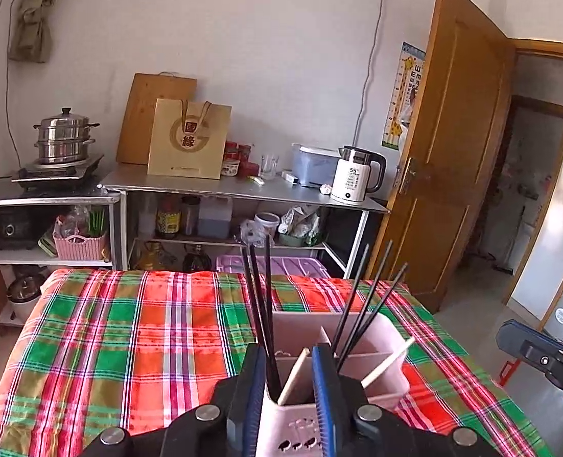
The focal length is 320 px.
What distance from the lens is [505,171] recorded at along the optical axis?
2.909 meters

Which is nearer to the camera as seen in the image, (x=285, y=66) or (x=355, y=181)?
(x=355, y=181)

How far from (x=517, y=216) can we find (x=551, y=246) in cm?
139.6

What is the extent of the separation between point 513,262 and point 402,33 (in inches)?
127.68

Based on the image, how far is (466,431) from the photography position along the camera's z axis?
58 mm

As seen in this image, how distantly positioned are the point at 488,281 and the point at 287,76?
291.1cm

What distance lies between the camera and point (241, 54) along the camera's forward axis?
1375mm

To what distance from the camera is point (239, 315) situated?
503 mm

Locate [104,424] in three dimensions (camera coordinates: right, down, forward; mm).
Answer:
(-200, 207, 255)

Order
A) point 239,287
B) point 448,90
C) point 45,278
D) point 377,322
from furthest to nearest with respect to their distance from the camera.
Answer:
point 448,90, point 45,278, point 239,287, point 377,322

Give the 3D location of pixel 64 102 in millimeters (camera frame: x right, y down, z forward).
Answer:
(-1053, -659, 1177)

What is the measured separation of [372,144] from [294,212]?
0.662 meters

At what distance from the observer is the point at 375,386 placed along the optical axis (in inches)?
11.79

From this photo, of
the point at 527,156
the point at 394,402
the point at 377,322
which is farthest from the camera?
the point at 527,156

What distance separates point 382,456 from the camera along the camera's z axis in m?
0.055

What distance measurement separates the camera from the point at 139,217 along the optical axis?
136.5cm

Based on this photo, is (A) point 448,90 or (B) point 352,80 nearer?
(A) point 448,90

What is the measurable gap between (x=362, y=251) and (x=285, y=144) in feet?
2.207

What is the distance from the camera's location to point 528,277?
2215 mm

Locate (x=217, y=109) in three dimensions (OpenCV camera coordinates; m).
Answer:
(-0.257, -0.490, 1.199)

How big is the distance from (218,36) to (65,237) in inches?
44.45

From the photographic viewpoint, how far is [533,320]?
2.058 meters

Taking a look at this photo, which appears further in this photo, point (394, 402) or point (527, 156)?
point (527, 156)
